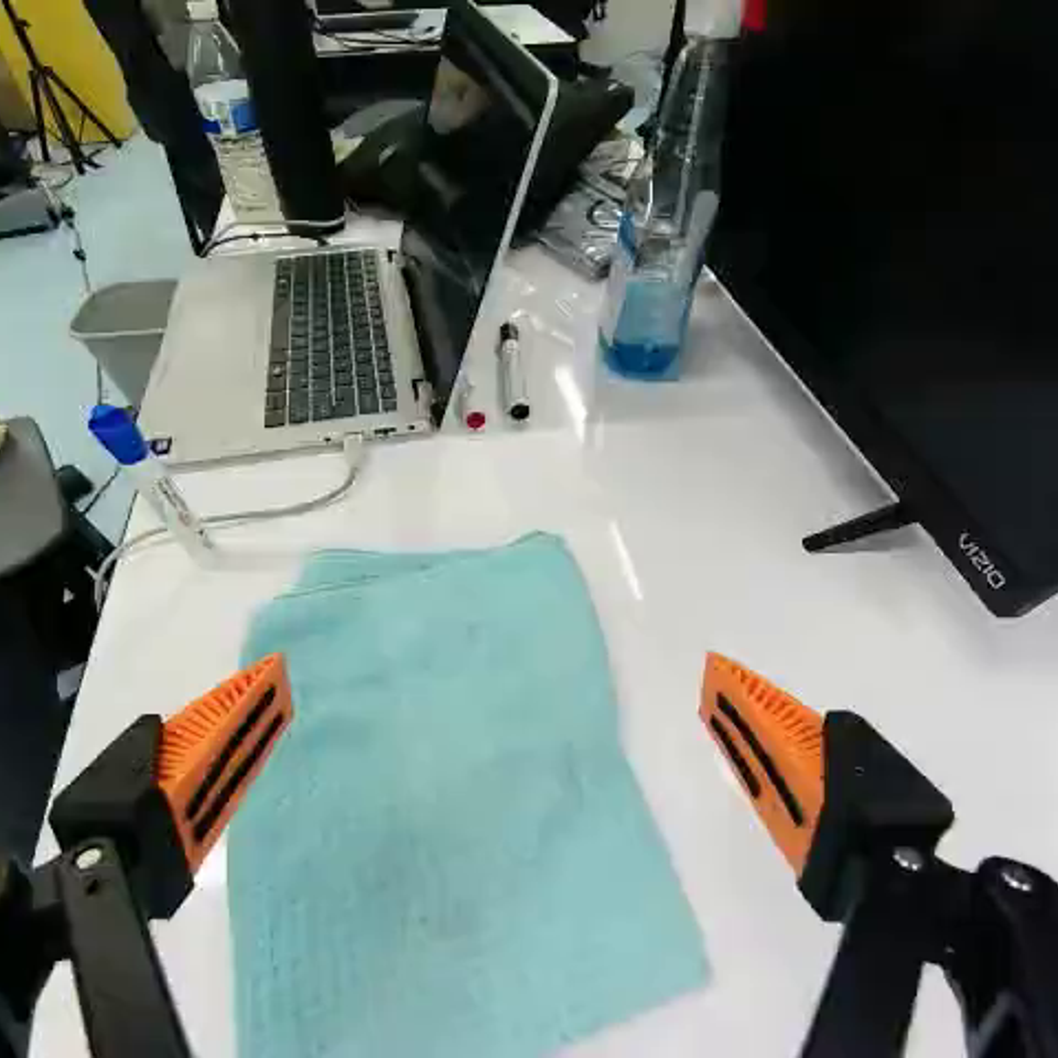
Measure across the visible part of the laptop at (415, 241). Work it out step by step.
Actual span ≈ 30.8 cm
Edges: (200, 464), (556, 96)
Apparent span = √((556 - 200)² + (464 - 96)²) = 512 px
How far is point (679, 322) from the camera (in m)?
0.415
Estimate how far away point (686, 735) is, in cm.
26.7
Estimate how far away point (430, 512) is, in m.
0.356
